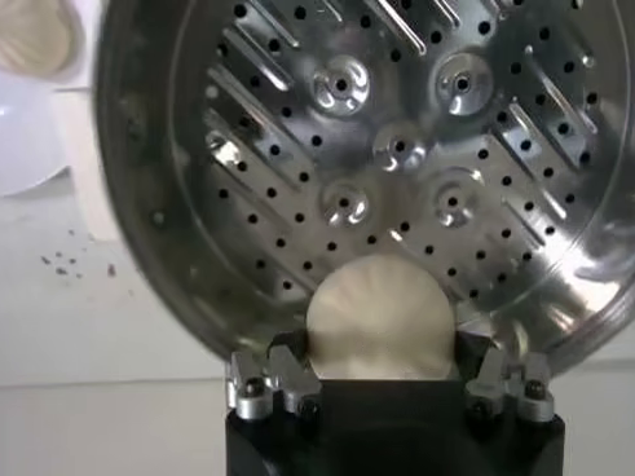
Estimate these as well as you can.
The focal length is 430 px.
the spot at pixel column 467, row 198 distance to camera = 10.9 inches
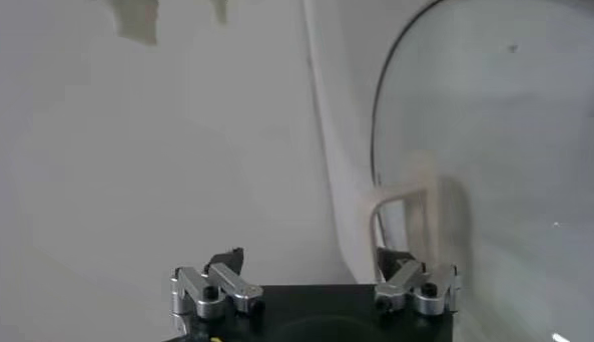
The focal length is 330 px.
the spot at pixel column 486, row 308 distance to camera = 8.2 inches
